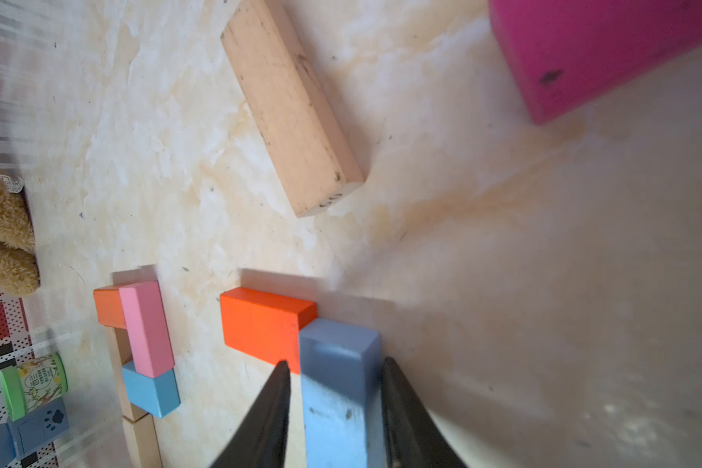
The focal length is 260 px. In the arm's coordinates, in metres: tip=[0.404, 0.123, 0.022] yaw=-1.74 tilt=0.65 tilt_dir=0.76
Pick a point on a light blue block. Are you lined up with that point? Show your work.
Light blue block: at (339, 348)
Spot straight below the gripper: (331, 379)
Error right in the image ≈ 0.005 m
Error up in the image ≈ 0.014 m
Image right, in the arm's axes = (cos(yaw), sin(yaw)) = (cos(-1.74), sin(-1.74)) = (-0.168, -0.986)
Image up, in the arm's axes = (-sin(yaw), cos(yaw)) = (0.986, -0.168)
Move = error right × image right + error up × image up = 0.005 × (-0.168, -0.986) + 0.014 × (0.986, -0.168) = (0.013, -0.007) m
Goal = tip + move = (0.404, 0.123) + (0.013, -0.007) = (0.417, 0.116) m
Length of the move = √(0.013² + (-0.007)²) = 0.015 m
Lined up (within 0.02 m)? 0.015 < 0.02, so yes
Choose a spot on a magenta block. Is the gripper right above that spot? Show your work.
Magenta block: at (144, 317)
Spot straight below the gripper: (331, 379)
Error right in the image ≈ -0.151 m
Error up in the image ≈ -0.014 m, ignoring height (the point only appears above the landing spot because of the viewpoint)
Image right, in the arm's axes = (cos(yaw), sin(yaw)) = (cos(-1.74), sin(-1.74)) = (-0.168, -0.986)
Image up, in the arm's axes = (-sin(yaw), cos(yaw)) = (0.986, -0.168)
Move = error right × image right + error up × image up = -0.151 × (-0.168, -0.986) + (-0.014) × (0.986, -0.168) = (0.012, 0.151) m
Goal = tip + move = (0.404, 0.123) + (0.012, 0.151) = (0.416, 0.274) m
Length of the move = √(0.012² + 0.151²) = 0.151 m
Lined up (within 0.02 m)? 0.151 ≥ 0.02, so no
